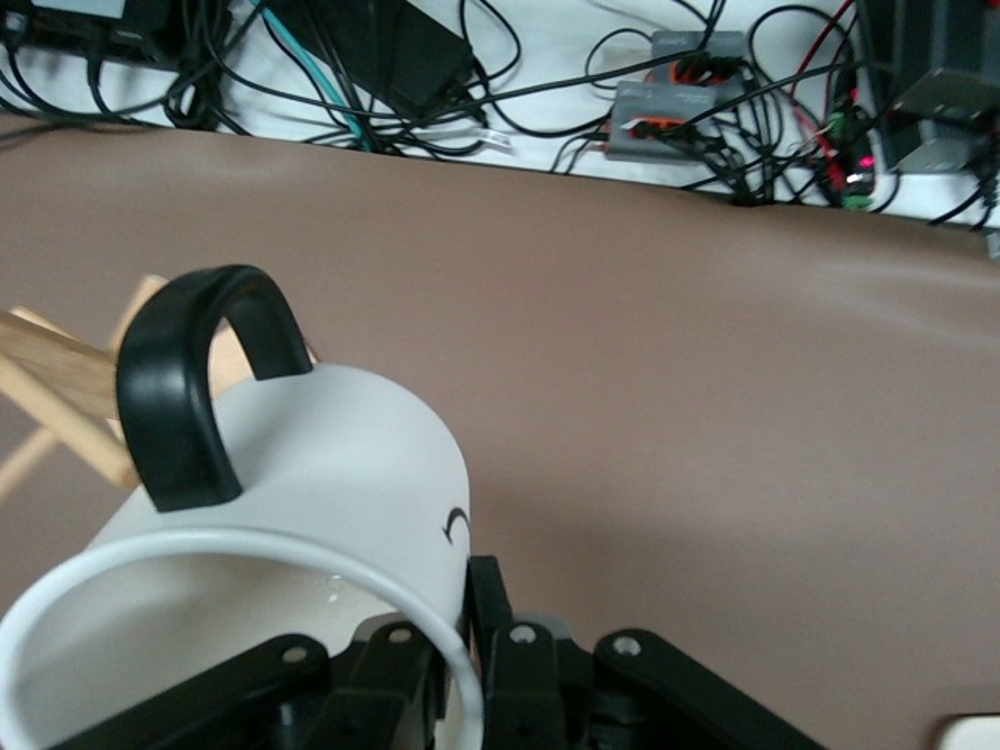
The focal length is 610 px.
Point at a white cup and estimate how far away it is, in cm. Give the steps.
Pixel: (346, 527)
Opposite edges: (74, 557), (466, 557)
Size in pixels = 466 − 74 = 392 px
True size ≈ 7.8 cm
Depth = focal length × true size ÷ size in pixels = 610 × 7.8 ÷ 392 = 12.1 cm
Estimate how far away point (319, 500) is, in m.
0.120
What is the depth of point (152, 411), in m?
0.103
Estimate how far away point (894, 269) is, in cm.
57.9
